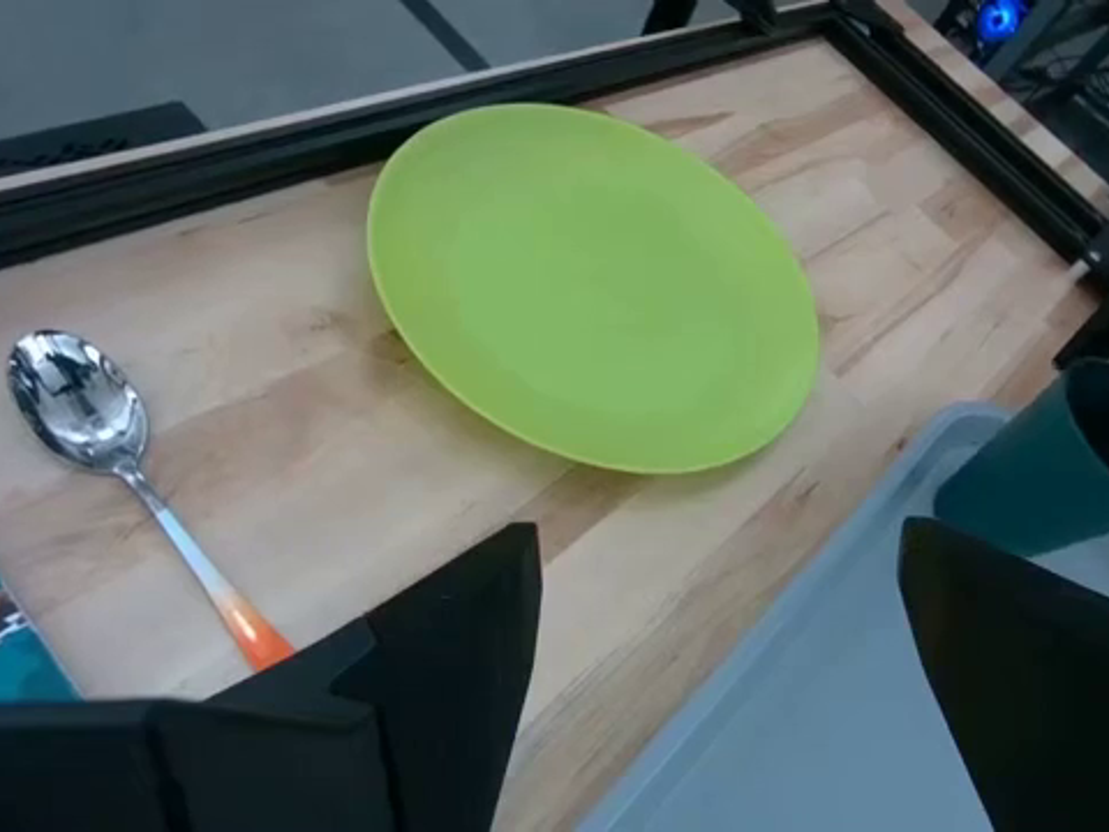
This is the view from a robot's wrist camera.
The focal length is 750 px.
For the plate @ (594, 296), the width is 244 millimetres.
The spoon @ (77, 400) lies at roughly 258 millimetres from the camera.
The camera sees the plate @ (594, 296) at a depth of 406 millimetres.
